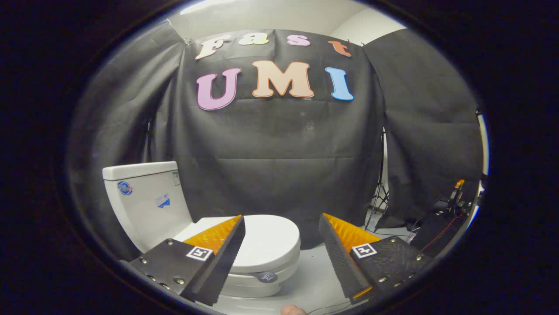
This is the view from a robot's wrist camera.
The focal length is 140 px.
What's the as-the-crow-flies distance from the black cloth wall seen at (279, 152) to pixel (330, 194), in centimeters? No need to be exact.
Just about 41 cm.
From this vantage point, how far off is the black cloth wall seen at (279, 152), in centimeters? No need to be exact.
Somewhere near 77 cm.
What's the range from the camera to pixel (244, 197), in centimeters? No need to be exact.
Roughly 77 cm from the viewpoint.
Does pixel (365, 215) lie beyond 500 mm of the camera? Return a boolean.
True
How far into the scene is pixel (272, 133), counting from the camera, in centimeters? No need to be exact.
77 cm.
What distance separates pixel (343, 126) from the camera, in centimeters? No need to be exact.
Close to 79 cm.
